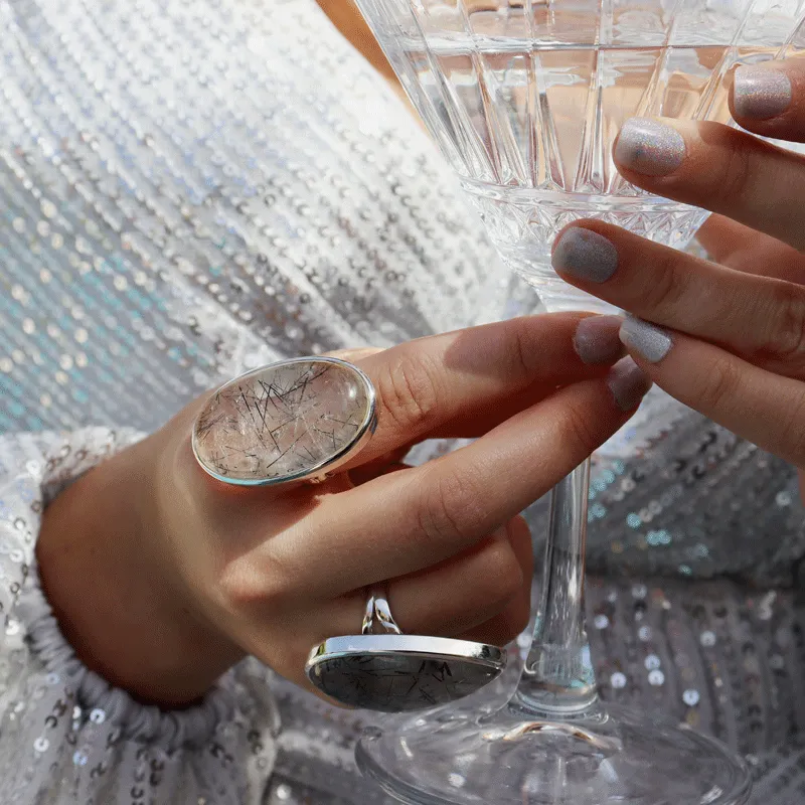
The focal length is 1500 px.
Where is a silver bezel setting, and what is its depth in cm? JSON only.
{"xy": [322, 464], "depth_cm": 29.4}
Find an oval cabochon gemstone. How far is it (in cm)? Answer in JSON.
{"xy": [284, 421], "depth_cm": 30.3}
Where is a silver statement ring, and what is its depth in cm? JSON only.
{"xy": [399, 664], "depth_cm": 30.4}
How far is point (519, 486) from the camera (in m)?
0.30
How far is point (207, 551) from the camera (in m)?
0.33
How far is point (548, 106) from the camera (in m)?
0.28
